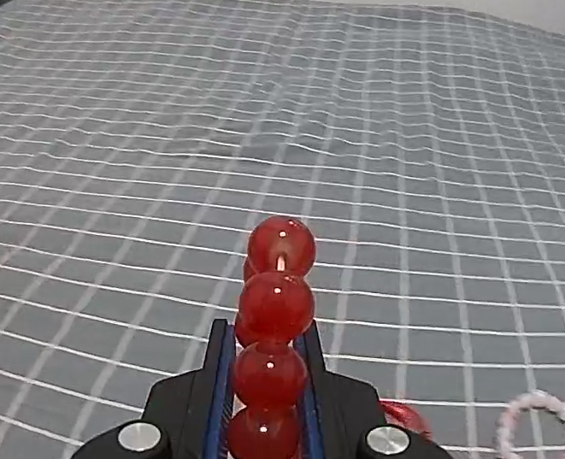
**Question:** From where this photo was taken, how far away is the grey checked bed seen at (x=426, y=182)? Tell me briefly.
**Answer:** 60.4cm or so.

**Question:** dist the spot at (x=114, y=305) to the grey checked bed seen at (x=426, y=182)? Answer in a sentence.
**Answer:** The distance is about 38.3cm.

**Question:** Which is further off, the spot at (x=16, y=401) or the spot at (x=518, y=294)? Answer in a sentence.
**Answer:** The spot at (x=518, y=294) is further away.

